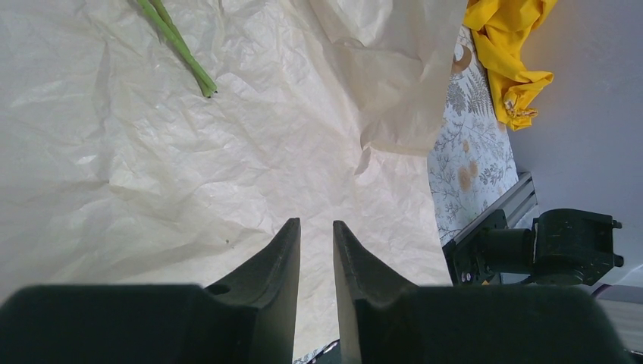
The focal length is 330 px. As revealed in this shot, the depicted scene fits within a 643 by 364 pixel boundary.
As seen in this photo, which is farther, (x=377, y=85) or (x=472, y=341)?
(x=377, y=85)

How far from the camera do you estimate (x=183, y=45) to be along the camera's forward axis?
21.8 cm

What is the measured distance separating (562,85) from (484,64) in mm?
180

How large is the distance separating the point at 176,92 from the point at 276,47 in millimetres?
92

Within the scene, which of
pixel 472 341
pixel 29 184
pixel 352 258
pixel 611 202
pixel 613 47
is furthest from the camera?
pixel 611 202

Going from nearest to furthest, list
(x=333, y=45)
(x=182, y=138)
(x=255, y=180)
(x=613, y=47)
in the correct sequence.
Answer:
(x=182, y=138)
(x=255, y=180)
(x=333, y=45)
(x=613, y=47)

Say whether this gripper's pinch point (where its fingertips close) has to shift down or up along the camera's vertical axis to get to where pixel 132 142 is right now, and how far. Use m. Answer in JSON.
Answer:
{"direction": "up", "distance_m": 0.044}

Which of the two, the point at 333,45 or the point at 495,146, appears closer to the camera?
the point at 333,45

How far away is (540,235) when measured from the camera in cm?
40.0

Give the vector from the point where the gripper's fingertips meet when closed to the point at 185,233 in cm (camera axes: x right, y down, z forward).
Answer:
(-8.5, 1.2, 5.6)

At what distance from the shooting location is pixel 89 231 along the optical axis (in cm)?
16.7

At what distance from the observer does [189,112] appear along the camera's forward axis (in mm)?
222

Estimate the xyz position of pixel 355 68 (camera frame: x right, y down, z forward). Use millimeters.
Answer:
(28, -103, 287)

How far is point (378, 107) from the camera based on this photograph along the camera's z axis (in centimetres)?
30.7

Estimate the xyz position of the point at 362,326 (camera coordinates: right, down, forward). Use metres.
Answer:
(0.007, 0.025, 0.057)

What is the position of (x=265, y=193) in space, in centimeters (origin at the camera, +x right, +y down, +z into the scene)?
(-4.5, 0.6, 25.4)

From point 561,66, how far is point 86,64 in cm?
74.2

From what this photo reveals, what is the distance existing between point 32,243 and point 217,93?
5.55 inches

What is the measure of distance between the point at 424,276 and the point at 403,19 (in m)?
0.247

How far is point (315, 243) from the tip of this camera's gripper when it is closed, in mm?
136

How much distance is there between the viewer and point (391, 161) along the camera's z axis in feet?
1.120

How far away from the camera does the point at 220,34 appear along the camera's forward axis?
24.0cm

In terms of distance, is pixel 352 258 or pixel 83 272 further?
pixel 83 272

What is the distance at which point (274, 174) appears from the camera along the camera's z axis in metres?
0.262

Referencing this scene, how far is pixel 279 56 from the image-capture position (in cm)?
26.9

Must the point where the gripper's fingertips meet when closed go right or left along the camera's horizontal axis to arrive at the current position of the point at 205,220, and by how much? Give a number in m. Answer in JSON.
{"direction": "left", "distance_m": 0.077}

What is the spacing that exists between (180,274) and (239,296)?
0.488 ft
